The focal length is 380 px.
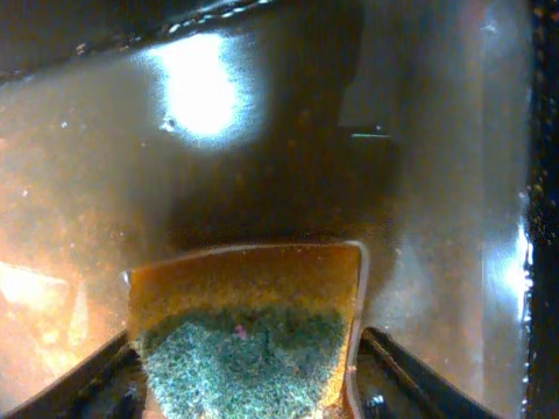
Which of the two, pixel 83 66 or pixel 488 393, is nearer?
pixel 83 66

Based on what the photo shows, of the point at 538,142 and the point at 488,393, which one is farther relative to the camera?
the point at 488,393

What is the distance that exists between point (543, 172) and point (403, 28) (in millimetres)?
44

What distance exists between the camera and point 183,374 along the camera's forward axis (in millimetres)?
79

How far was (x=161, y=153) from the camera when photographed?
0.086 metres

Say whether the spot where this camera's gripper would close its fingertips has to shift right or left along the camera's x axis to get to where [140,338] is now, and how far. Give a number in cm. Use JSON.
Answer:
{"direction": "left", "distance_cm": 2.3}

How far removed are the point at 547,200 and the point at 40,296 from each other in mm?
132

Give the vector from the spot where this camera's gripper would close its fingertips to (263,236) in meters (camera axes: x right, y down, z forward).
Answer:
(0.003, -0.028, 0.001)

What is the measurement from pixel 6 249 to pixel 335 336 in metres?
0.089

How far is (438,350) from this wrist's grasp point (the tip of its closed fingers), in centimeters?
5.5

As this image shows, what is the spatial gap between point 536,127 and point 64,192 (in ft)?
0.355

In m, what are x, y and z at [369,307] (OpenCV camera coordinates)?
(0.024, 0.027, 0.104)

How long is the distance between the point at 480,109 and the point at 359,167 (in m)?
0.027

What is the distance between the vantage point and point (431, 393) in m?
0.063

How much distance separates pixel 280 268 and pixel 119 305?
0.172 feet

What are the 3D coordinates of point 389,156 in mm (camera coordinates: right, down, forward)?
(24, -12, 86)

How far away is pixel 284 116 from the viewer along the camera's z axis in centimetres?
8.3

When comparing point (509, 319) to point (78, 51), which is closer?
point (78, 51)

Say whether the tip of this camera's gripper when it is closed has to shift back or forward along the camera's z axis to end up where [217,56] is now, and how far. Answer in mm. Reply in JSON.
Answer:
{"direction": "back", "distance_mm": 17}

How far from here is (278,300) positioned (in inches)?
3.20

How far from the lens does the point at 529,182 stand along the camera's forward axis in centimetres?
8.8

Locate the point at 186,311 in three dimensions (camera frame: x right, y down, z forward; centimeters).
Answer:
(-2.0, 2.2, 7.9)

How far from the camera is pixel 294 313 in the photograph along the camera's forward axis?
8.1cm

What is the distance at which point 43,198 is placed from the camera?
0.091 meters

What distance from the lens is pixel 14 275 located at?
0.331 ft
